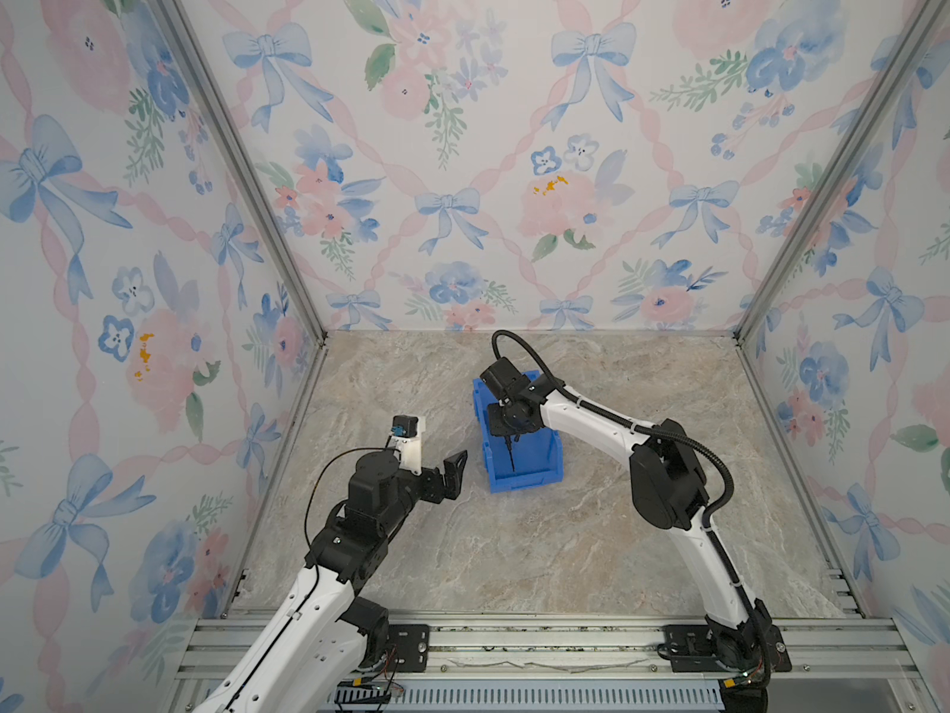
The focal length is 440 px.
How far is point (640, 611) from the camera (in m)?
0.799
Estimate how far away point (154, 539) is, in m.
0.670
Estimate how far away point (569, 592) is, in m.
0.815
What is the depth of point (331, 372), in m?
1.148
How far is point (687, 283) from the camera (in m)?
1.137
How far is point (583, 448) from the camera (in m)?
1.006
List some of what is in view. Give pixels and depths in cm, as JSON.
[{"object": "aluminium base rail", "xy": [462, 647], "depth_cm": 76.9}]
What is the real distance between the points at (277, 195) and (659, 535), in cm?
106.2
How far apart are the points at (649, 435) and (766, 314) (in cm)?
79.0
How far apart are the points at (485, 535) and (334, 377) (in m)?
0.565
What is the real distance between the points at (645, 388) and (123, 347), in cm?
100.9
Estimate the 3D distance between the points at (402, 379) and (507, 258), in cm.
40.0
